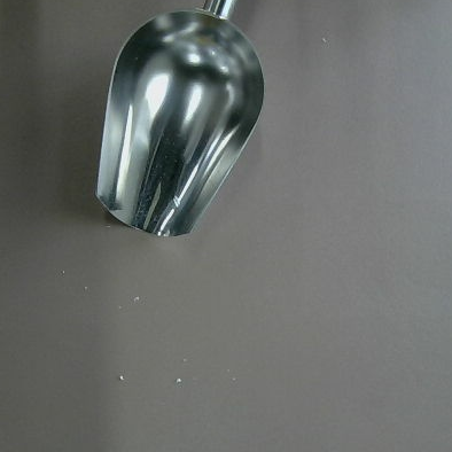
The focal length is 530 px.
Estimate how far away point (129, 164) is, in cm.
34.7
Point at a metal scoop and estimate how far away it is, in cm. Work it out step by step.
Pixel: (180, 119)
Edges: (111, 78), (263, 99)
Apparent span = √((263 - 111)² + (99 - 78)²) = 153 px
Physical span ≈ 9.6 cm
Depth = focal length · physical span / apparent span = 530 · 9.6 / 153 = 33.3 cm
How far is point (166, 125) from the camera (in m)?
0.349
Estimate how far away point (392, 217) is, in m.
0.385
